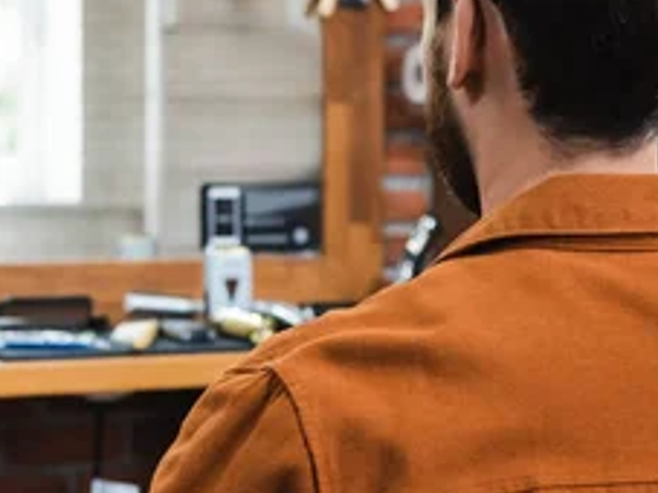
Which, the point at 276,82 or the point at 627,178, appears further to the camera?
the point at 276,82

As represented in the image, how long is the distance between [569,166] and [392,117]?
1.83 metres

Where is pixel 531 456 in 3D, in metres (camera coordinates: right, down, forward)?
(0.13, 0.13, 1.06)

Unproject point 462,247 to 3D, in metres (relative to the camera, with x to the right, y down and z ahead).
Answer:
(0.09, 0.00, 1.17)

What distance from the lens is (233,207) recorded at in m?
2.92

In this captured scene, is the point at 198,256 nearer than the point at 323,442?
No

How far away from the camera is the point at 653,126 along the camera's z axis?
1.23 m

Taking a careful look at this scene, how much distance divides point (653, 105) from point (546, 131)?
78 mm

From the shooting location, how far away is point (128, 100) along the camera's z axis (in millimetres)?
3347

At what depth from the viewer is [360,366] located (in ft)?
3.43

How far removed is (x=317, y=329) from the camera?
1.09m

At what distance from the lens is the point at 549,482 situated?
106cm

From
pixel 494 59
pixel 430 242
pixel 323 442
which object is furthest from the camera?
pixel 430 242

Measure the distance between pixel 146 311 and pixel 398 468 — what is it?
1.74 metres

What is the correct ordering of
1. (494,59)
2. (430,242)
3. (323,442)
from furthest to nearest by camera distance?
(430,242)
(494,59)
(323,442)

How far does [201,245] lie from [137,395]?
0.31 metres

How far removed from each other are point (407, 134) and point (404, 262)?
270 mm

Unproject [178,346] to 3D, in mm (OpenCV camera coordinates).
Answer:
(-219, 146, 2421)

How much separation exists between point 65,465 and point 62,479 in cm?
3

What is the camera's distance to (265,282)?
2937 millimetres

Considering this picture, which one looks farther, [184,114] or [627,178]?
[184,114]

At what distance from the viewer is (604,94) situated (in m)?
1.20

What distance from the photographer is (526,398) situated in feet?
3.49
